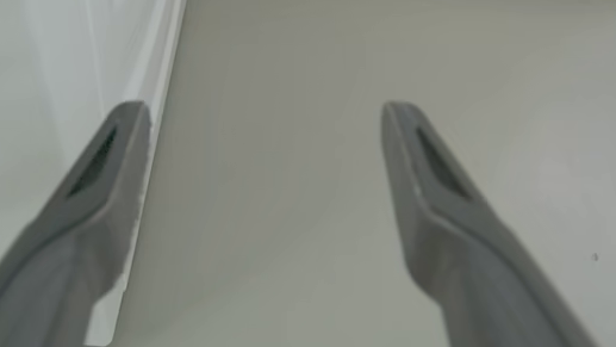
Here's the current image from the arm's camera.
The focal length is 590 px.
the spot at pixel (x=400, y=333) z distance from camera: 21 inches
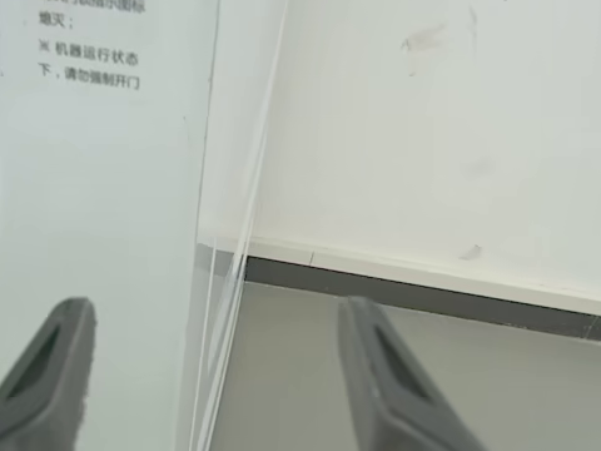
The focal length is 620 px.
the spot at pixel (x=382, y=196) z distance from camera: 34 inches
